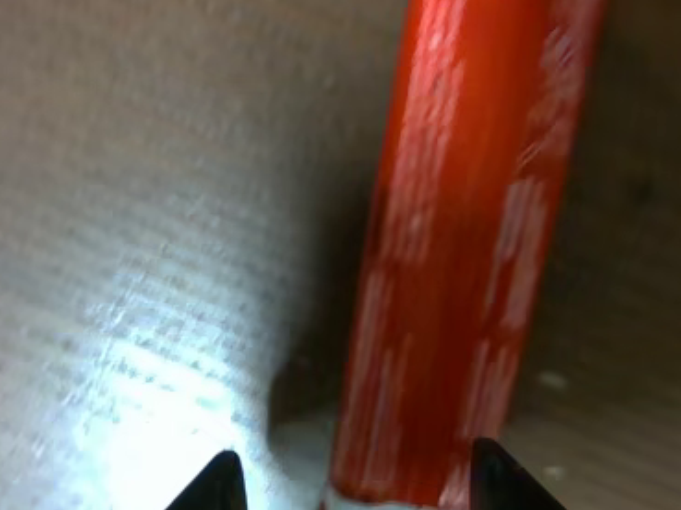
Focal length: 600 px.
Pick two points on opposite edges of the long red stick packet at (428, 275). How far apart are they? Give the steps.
Actual size ≈ 2.7 cm
Opposite edges: (364, 262), (534, 297)
Apparent size = √((534 - 364)² + (297 - 262)²) = 174 px
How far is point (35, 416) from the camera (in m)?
0.110
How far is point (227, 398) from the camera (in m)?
0.108
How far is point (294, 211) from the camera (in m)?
0.102
